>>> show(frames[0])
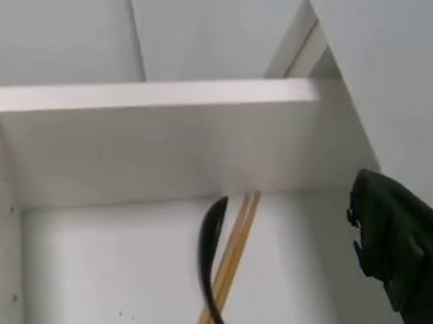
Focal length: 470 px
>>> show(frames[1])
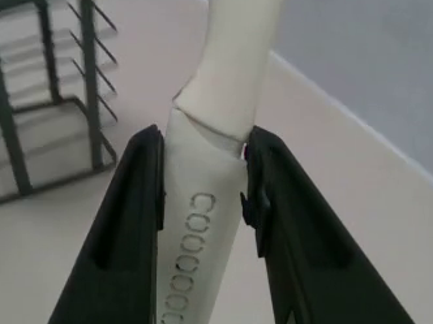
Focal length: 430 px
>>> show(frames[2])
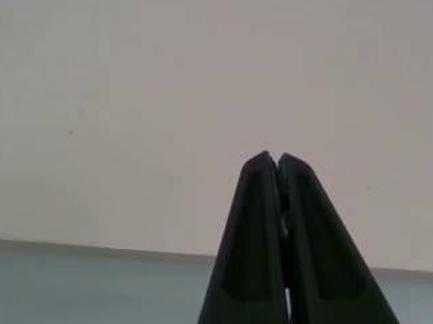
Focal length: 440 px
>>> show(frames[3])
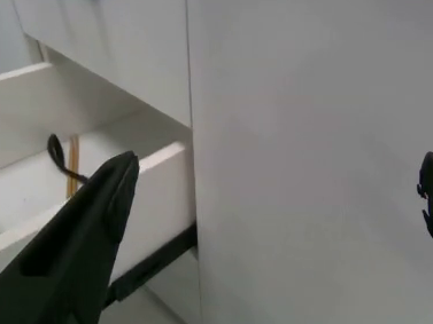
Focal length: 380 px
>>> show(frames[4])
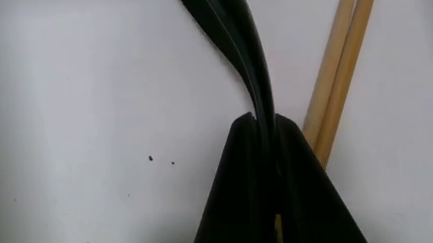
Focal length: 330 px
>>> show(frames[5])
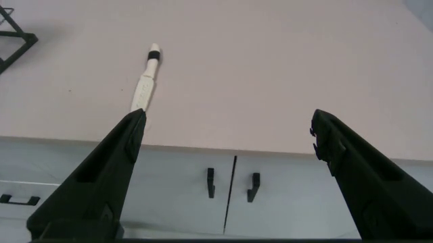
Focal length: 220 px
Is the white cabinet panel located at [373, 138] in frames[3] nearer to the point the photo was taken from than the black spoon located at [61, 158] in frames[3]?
Yes.
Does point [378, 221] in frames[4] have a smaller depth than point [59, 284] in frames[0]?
Yes.
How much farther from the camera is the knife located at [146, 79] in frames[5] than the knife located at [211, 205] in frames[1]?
266 millimeters.
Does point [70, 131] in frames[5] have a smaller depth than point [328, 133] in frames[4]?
No.
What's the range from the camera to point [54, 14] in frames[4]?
146 millimeters.
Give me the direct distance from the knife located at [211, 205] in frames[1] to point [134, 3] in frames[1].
677 millimeters.
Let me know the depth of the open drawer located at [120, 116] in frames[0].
285 millimeters.
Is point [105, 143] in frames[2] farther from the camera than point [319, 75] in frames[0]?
Yes.
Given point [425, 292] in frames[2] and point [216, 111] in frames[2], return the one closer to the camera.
Point [425, 292] in frames[2].
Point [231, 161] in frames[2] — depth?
349 millimeters.
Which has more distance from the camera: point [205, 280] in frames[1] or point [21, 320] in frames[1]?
Point [21, 320] in frames[1].
